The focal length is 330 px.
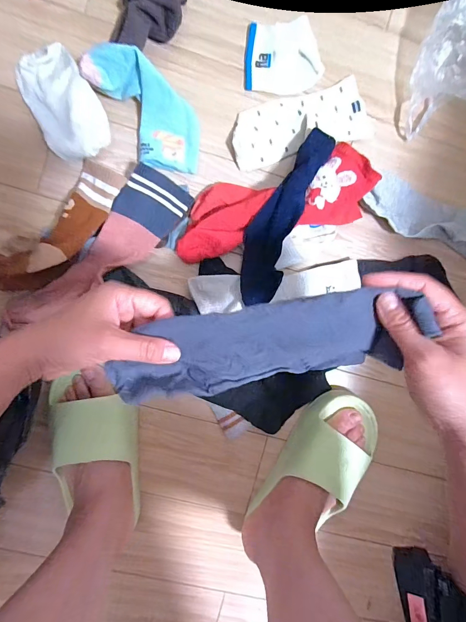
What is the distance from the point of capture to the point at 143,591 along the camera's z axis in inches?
20.53

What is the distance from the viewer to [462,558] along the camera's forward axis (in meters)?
0.255

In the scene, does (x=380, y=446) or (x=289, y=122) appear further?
(x=380, y=446)

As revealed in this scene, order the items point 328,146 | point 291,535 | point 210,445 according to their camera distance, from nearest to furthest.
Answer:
point 291,535 < point 328,146 < point 210,445

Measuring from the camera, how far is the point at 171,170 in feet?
1.504

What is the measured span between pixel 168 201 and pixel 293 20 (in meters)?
0.299

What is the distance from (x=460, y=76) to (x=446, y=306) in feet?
1.333

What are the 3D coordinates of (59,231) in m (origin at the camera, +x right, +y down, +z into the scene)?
(-0.218, -0.100, 0.416)

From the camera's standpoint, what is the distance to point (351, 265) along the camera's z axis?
19.02 inches

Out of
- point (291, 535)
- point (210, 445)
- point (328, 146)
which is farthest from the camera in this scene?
point (210, 445)

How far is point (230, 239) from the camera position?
1.466 feet

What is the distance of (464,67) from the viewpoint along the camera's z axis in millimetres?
458

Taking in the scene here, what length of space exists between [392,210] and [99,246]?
41.8 cm

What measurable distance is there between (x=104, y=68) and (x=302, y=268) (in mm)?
351

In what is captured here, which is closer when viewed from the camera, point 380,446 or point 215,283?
point 215,283

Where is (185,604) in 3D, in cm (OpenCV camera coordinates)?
(-7.4, 45.4, 50.8)

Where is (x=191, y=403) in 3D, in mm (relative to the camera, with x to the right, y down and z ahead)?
(-60, 133, 472)

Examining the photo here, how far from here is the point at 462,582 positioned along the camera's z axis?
25.4cm

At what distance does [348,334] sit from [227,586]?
1.486ft

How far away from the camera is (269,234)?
43.5 cm

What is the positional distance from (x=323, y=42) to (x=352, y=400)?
1.658ft

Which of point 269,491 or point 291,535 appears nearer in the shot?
point 291,535

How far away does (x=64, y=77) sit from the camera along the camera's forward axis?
1.330 ft
